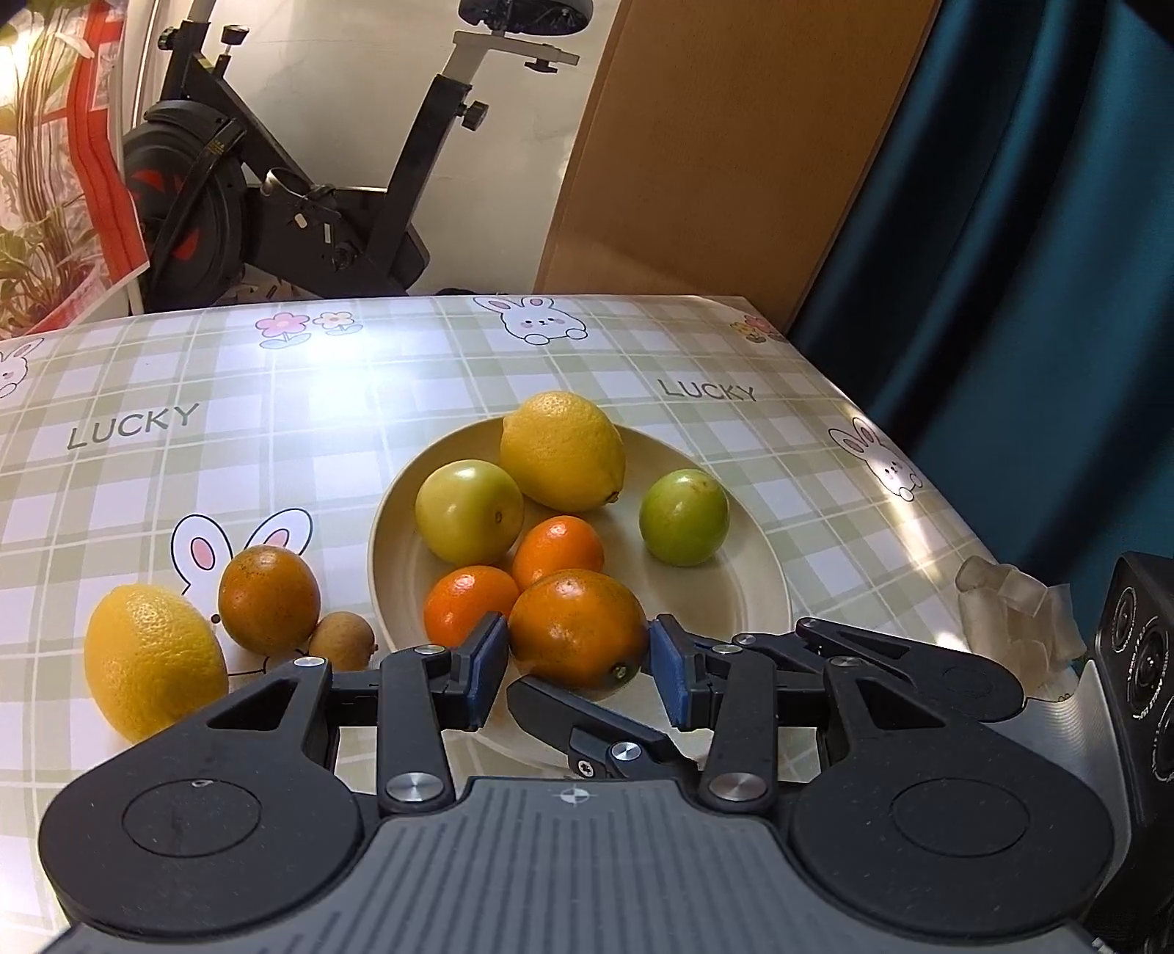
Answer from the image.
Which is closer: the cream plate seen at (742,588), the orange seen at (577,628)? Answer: the orange
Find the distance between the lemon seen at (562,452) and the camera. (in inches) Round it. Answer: 10 in
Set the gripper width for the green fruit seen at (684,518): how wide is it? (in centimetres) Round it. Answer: 4 cm
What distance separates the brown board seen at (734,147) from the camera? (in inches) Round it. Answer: 19 in
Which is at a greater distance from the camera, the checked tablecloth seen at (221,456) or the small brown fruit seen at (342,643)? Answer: the checked tablecloth
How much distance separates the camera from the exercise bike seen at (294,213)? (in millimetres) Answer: 656 mm
